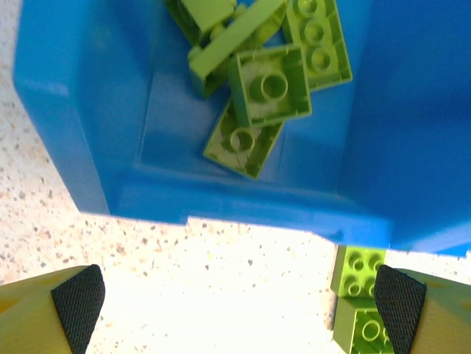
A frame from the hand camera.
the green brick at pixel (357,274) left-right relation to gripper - right
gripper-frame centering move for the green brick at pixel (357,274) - 7.9 cm to the right / 7.3 cm down
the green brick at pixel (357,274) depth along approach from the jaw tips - 7.5 cm
